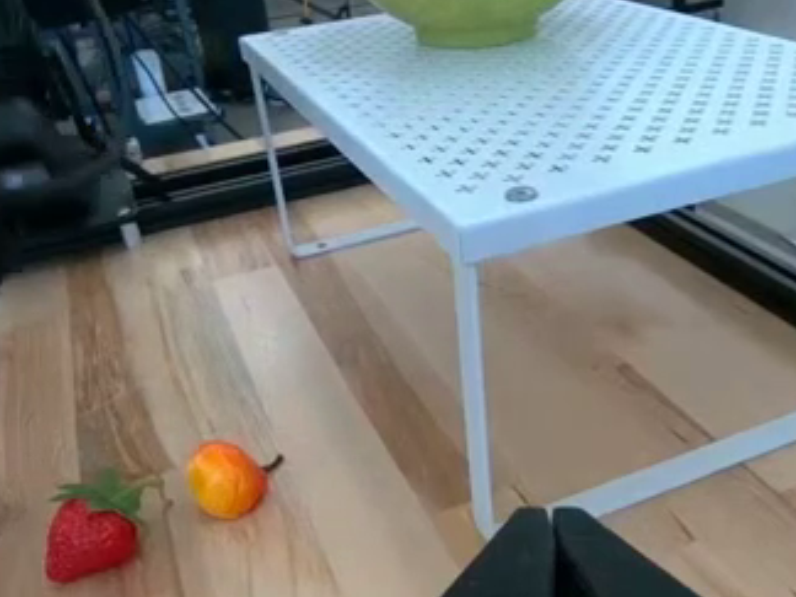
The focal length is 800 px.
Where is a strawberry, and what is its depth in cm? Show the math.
Pixel: (94, 539)
Endpoints: (89, 574), (112, 471)
Size in the image = sqrt((112 - 89)**2 + (574 - 471)**2) = 106 px
Real size ~ 4.3 cm
Depth = focal length * real size / size in the image = 800 * 4.3 / 106 = 32.5 cm
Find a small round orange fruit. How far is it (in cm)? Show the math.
Pixel: (224, 475)
Endpoints: (189, 470), (264, 492)
Size in the image = sqrt((264 - 189)**2 + (492 - 470)**2) = 78 px
Real size ~ 3.2 cm
Depth = focal length * real size / size in the image = 800 * 3.2 / 78 = 32.8 cm
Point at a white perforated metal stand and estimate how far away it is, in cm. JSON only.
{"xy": [563, 133], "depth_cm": 28.4}
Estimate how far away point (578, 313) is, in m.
0.46
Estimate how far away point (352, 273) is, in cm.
51.1
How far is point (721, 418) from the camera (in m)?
0.37
